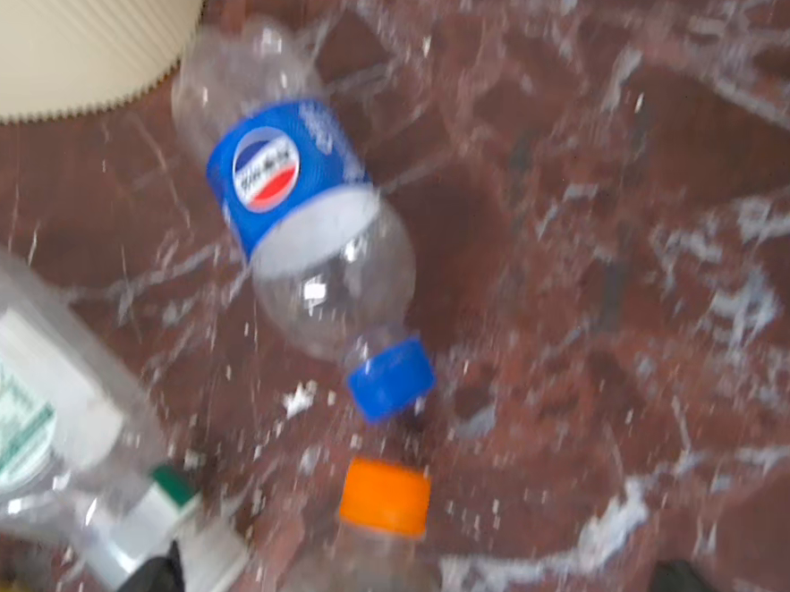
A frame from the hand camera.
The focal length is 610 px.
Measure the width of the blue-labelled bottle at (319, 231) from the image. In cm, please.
5.2 centimeters or so.
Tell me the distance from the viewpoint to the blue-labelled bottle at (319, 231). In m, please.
I'd estimate 0.214 meters.
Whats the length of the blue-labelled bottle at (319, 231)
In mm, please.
It measures roughly 152 millimeters.
